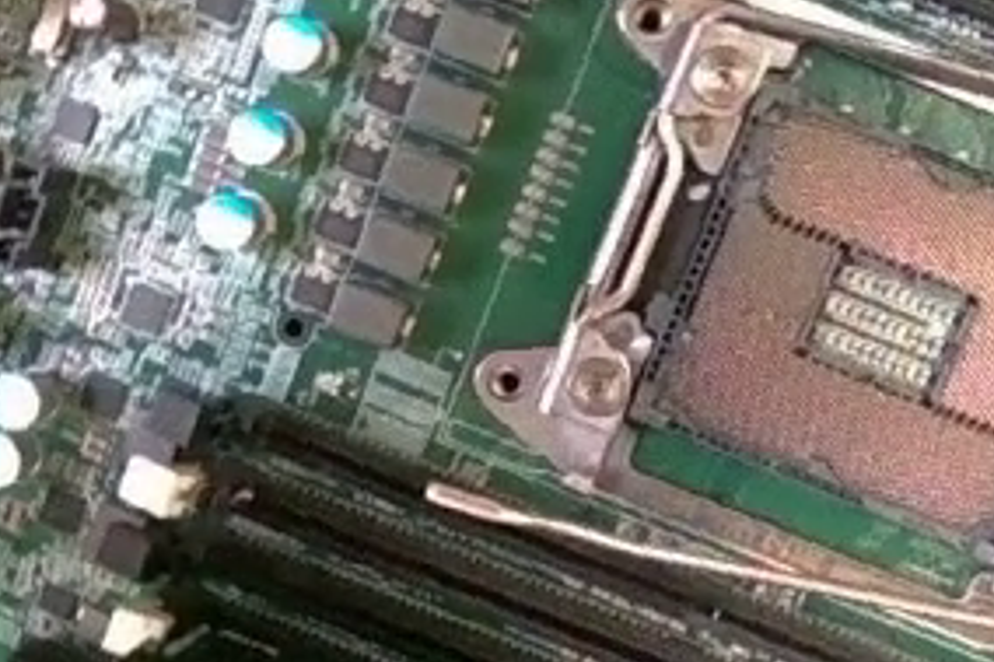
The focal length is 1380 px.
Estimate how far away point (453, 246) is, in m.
0.200
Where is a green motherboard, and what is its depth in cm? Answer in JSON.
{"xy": [519, 117], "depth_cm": 19.7}
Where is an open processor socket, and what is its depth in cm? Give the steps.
Location: (887, 306)
Edge pixels: (790, 564), (984, 72)
Size in pixels = √((984 − 790)² + (564 − 72)²) = 529 px
Physical size ≈ 7.5 cm
Depth = focal length × physical size ÷ size in pixels = 1380 × 7.5 ÷ 529 = 19.6 cm
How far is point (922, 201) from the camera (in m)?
0.194
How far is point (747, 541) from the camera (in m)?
0.201
